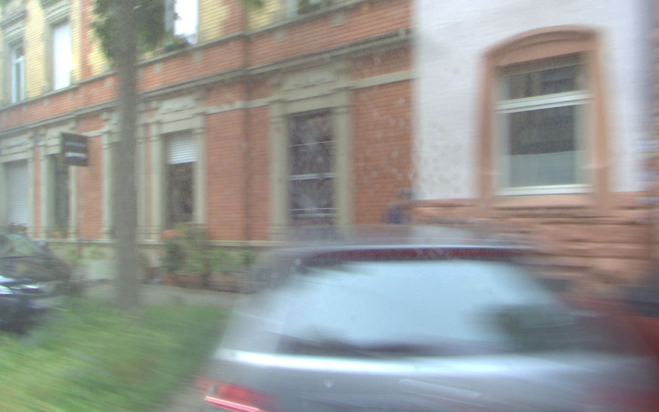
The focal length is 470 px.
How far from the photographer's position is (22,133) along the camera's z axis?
1416cm

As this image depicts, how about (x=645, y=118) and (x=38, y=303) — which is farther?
(x=645, y=118)

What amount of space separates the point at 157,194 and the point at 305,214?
3.94m

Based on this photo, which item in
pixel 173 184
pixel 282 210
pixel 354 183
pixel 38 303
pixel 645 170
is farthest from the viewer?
pixel 173 184

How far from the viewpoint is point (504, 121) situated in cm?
756

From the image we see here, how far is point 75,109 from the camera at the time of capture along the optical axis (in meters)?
12.4

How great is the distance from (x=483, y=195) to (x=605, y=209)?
1.55m

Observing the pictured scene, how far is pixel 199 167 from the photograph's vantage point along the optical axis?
33.1ft

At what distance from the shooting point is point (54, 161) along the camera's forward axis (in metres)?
13.5

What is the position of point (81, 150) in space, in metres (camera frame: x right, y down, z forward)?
(-6.47, -1.40, 11.69)

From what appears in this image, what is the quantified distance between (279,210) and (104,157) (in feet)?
18.6

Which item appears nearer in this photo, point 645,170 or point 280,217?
point 645,170

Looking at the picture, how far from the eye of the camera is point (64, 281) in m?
6.22

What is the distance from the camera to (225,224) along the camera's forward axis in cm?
973

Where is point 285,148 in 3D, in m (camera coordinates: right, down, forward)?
(-0.89, -1.08, 9.20)

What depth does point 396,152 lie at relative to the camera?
26.6 ft

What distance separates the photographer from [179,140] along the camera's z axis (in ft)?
35.4

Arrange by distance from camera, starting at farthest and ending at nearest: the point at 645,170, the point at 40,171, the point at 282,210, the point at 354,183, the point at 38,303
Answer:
1. the point at 40,171
2. the point at 282,210
3. the point at 354,183
4. the point at 645,170
5. the point at 38,303

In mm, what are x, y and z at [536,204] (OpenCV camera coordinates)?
(2953, -14, 7098)

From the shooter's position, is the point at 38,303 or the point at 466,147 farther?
the point at 466,147

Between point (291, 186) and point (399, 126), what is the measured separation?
8.11ft

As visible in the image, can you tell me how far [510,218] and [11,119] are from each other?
15.3 m

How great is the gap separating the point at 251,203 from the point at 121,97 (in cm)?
492
